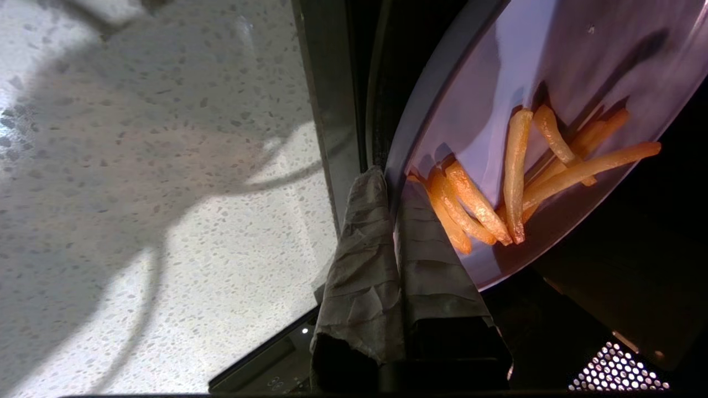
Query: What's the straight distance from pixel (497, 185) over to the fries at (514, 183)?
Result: The vector from pixel (497, 185) to the fries at (514, 183) has a length of 11 mm.
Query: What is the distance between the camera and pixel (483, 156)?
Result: The estimated depth of pixel (483, 156) from the camera is 164 mm.
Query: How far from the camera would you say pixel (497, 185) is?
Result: The depth of pixel (497, 185) is 184 mm.
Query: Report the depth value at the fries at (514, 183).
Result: Along the camera's viewing axis, the fries at (514, 183) is 173 mm out.
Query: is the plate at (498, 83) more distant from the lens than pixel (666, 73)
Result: no
